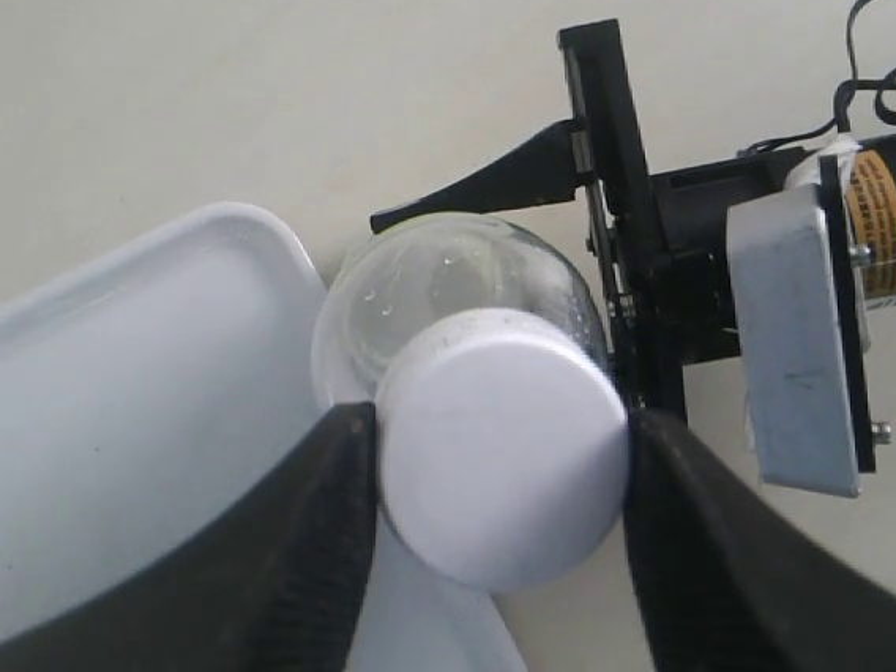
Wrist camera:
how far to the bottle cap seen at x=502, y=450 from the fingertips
The fingertips are 21 mm from the bottle cap seen at x=502, y=450.
